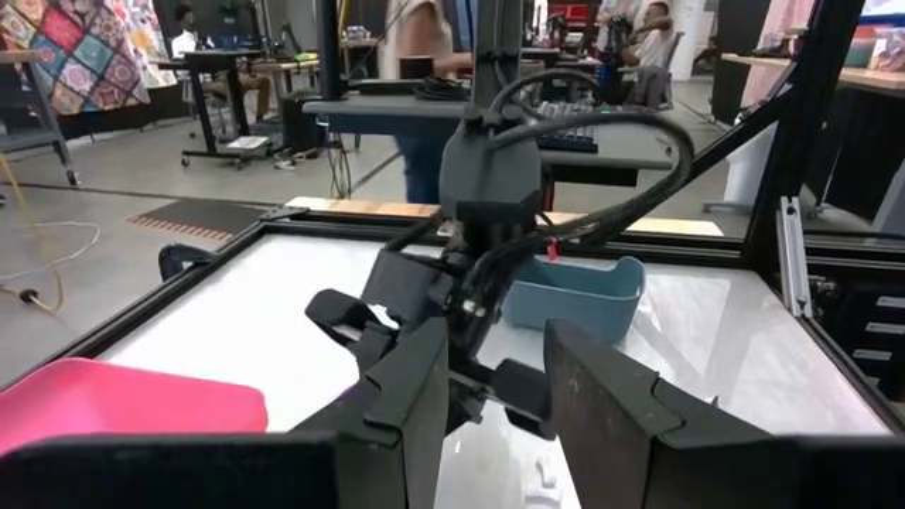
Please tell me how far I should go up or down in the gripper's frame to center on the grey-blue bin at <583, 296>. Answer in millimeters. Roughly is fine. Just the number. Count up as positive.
-131
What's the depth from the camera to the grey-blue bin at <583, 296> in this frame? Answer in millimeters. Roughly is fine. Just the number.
446
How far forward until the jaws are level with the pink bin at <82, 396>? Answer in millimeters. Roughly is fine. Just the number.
195
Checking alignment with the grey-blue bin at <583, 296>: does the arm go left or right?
right
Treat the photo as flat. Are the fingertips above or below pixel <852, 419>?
above
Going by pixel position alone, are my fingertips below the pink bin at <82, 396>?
no
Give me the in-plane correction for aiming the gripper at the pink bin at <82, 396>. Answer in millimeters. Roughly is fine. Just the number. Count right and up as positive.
(-300, -164)
